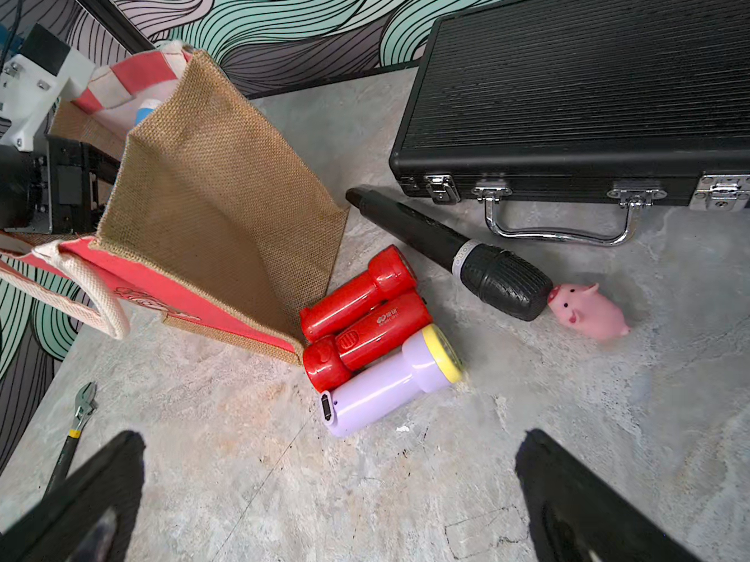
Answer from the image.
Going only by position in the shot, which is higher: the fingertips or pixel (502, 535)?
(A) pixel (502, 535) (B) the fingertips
B
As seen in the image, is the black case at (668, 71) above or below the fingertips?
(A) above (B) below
A
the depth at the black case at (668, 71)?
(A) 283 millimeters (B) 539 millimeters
A
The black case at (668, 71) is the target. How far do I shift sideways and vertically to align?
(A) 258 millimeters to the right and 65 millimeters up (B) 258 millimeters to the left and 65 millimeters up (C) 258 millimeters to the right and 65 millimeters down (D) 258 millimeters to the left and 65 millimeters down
A
